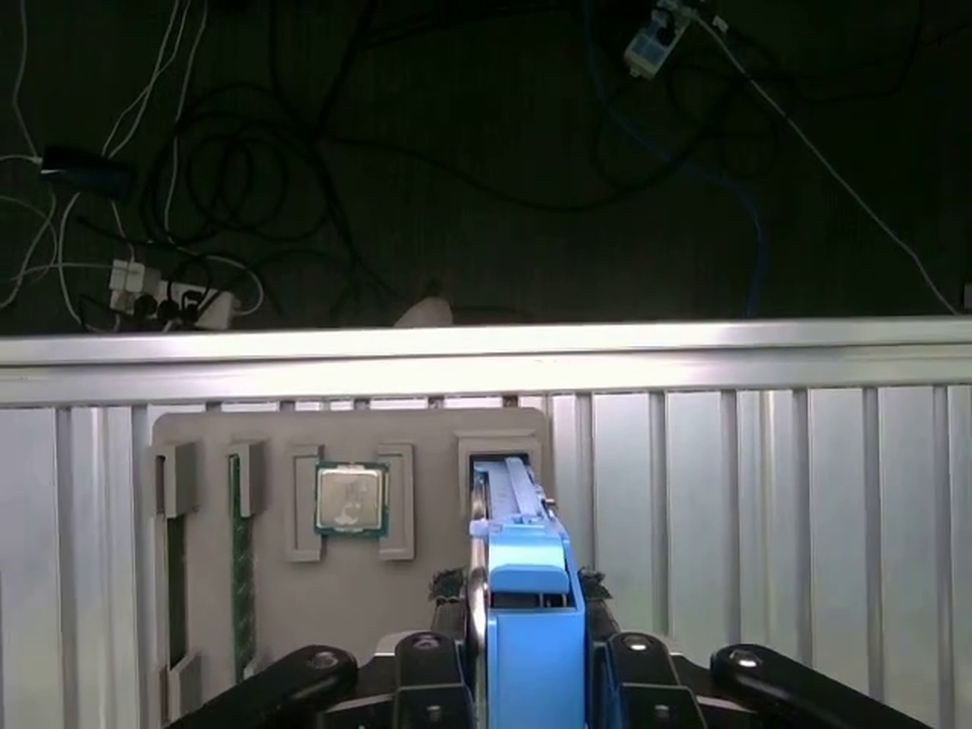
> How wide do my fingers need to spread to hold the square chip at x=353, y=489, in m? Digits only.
0.035
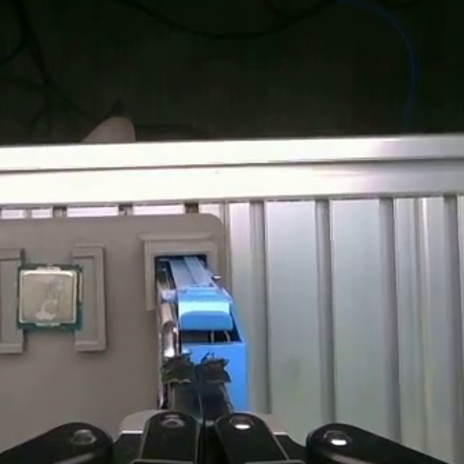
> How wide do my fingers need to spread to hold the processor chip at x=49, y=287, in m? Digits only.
0.034
